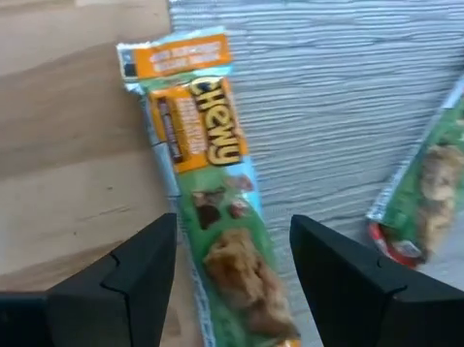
> Would nudging the green-orange granola bar near <208, 183> rightward in the camera's view give it more room from the red-green bar near <441, 169>?
No.
> If every pixel's x is replaced by image width minus x, does the green-orange granola bar near <208, 183> then sit to the right or left of the red-green bar near <441, 169>?
Right.
